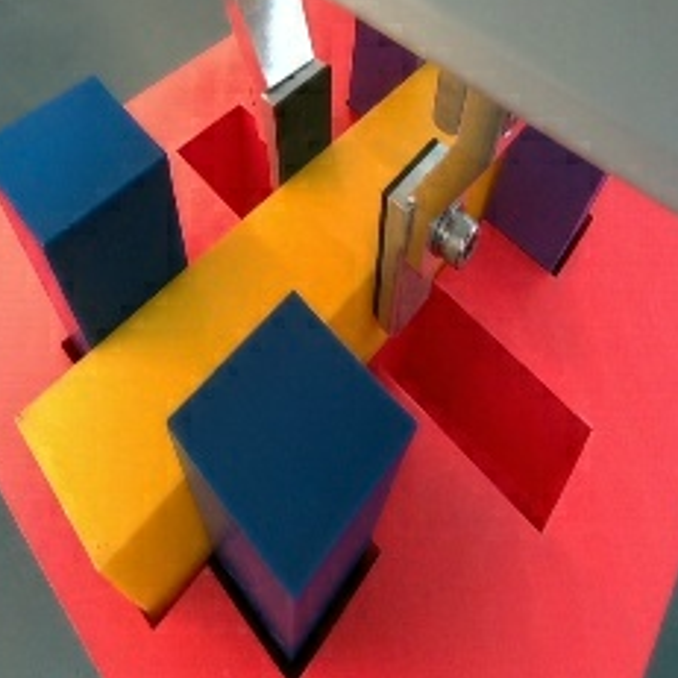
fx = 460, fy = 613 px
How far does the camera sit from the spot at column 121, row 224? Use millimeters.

approximately 99 mm

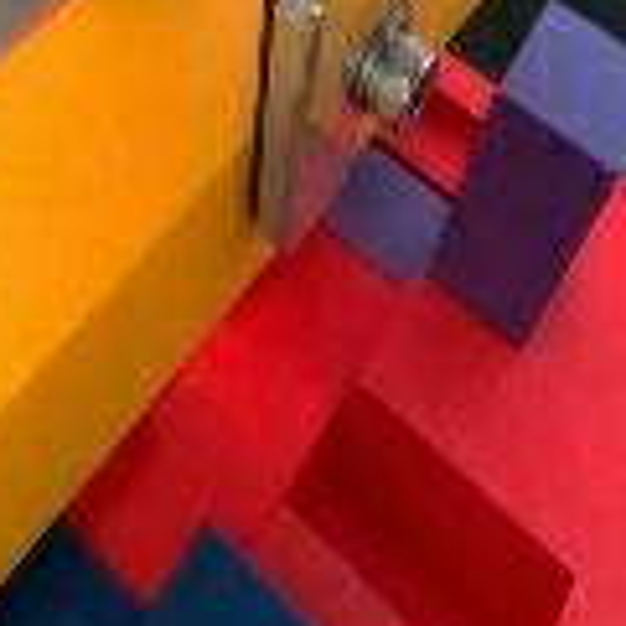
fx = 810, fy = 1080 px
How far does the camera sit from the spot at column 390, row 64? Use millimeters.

approximately 104 mm

